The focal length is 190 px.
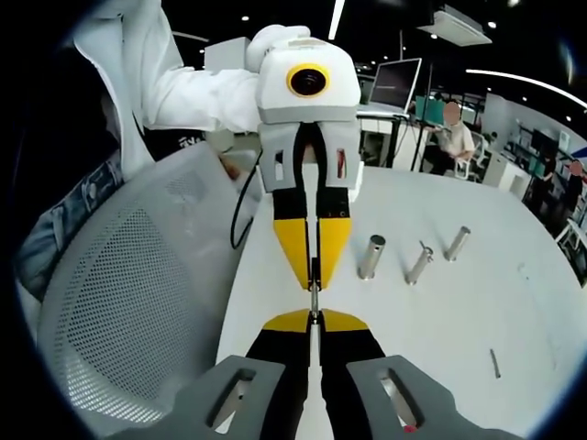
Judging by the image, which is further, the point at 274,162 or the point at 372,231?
the point at 372,231

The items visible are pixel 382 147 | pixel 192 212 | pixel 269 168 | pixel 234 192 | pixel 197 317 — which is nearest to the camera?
pixel 269 168

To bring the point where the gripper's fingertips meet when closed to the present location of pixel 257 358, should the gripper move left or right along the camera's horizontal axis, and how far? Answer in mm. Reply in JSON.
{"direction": "left", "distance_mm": 21}

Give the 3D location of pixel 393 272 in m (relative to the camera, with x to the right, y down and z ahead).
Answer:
(0.126, 0.068, 0.252)

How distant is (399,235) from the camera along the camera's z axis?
31.6cm

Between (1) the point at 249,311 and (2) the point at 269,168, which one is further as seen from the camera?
(1) the point at 249,311

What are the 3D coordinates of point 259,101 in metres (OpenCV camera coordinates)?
(-0.032, -0.088, 0.117)

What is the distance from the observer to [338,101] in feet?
0.370

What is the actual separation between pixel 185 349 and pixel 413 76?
2.917 feet

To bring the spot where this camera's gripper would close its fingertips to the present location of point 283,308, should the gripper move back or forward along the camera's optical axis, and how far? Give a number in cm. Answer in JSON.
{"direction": "forward", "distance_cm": 8.7}

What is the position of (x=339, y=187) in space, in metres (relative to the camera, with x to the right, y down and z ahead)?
(0.023, -0.025, 0.127)

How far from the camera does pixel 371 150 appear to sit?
2508 millimetres

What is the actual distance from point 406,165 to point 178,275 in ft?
7.183

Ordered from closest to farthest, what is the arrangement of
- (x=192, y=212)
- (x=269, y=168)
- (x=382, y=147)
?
1. (x=269, y=168)
2. (x=192, y=212)
3. (x=382, y=147)

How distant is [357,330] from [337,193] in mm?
84

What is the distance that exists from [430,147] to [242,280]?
2.404 m

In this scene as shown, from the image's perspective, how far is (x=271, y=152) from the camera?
13.4cm

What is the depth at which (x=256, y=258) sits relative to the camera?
0.274 meters

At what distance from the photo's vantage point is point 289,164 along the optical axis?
0.131 m

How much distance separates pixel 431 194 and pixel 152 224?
1.933ft

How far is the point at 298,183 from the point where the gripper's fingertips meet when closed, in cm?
9.0

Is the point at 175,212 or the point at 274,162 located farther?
the point at 175,212

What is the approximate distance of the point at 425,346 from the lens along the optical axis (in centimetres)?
16.0

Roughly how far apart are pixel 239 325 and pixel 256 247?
0.422 feet

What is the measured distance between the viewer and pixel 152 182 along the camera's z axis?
0.606 ft

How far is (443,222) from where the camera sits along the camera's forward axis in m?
0.349

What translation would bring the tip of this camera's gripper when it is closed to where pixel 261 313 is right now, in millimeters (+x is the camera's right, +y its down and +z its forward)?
(-53, 40, 80)
